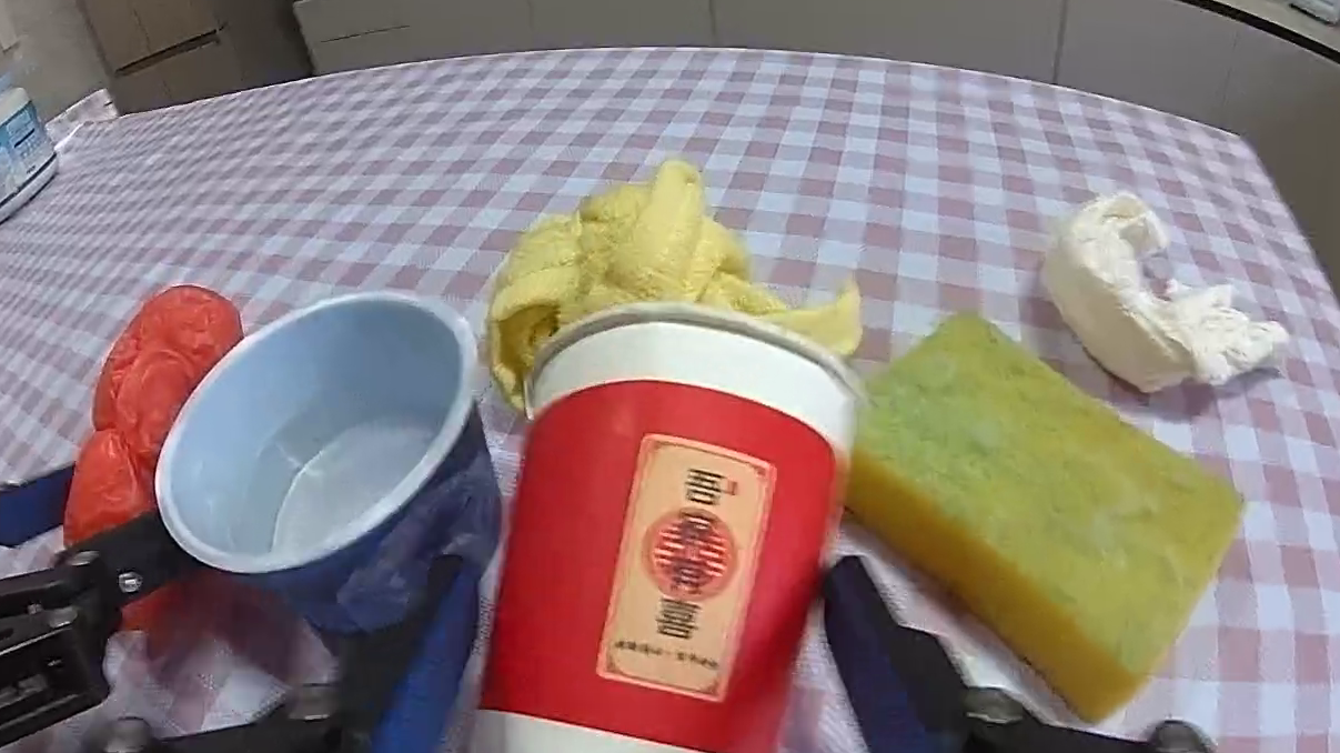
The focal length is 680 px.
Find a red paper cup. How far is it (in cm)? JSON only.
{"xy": [681, 485], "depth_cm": 10.2}
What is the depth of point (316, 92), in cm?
45.6
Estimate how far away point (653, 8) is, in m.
1.367
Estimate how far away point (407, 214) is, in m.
0.288
